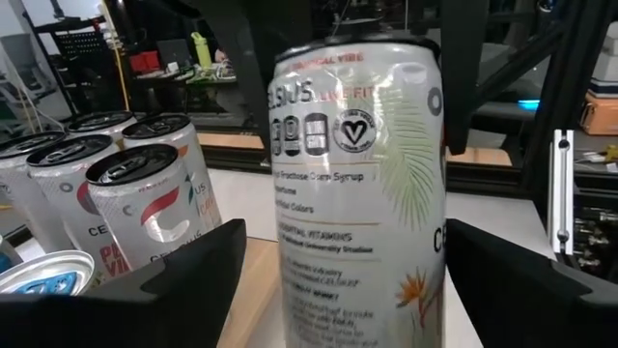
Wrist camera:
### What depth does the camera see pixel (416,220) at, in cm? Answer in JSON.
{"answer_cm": 8.4}

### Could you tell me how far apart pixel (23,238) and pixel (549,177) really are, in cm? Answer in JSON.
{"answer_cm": 77.4}

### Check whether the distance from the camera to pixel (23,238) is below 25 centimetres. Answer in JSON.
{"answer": false}

